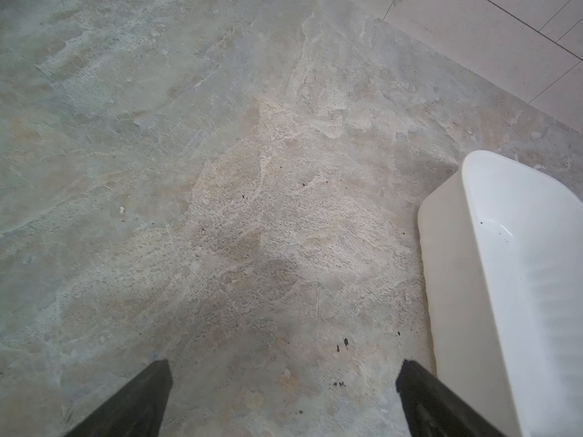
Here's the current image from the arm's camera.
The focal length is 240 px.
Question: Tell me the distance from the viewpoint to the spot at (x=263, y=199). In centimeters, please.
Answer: 20.3 centimeters

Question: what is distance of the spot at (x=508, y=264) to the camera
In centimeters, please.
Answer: 25.3 centimeters

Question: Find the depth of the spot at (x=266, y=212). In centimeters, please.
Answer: 20.0 centimeters

